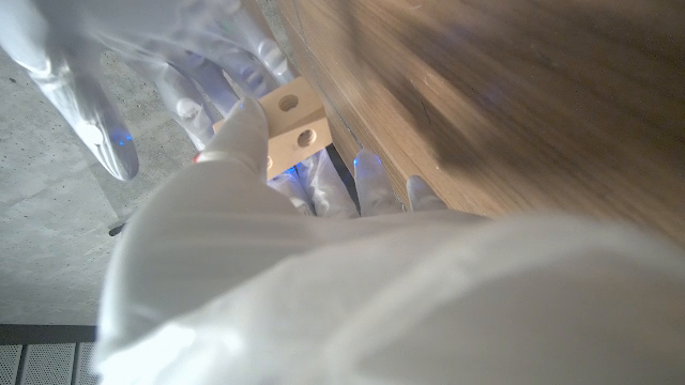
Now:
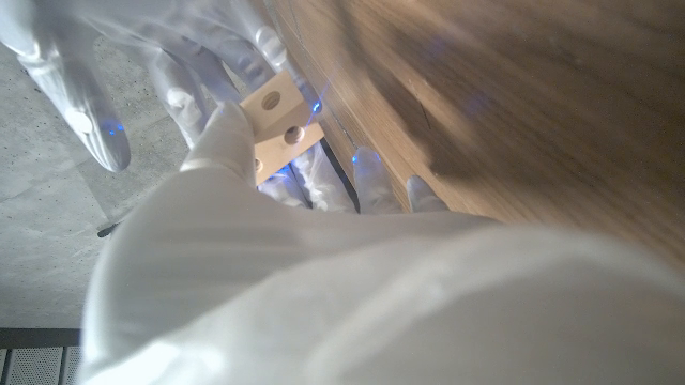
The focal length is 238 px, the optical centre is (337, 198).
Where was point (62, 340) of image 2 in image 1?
[75, 337]
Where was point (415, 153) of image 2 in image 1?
[417, 148]
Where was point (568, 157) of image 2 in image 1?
[551, 147]
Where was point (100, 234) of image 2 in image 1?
[110, 233]
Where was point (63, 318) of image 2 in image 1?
[76, 314]
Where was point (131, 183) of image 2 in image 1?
[140, 183]
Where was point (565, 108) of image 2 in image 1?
[546, 104]
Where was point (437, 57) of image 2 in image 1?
[436, 59]
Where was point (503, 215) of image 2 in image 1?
[498, 203]
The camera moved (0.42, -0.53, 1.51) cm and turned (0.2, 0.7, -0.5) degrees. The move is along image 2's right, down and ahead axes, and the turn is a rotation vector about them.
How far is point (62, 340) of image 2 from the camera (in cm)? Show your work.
In image 1: (75, 337)
Lens distortion: small, but non-square pixels can throw off triangulation
Depth: about 114.1 cm
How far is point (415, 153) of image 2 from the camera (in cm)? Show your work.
In image 1: (417, 148)
Lens distortion: small
With the camera's turn undone = (417, 148) rotated by (-0.2, -0.7, 0.5) degrees = (414, 150)
Parallax in y = 150 - 153 = -3 px, too small to triangulate
Depth: about 22.3 cm
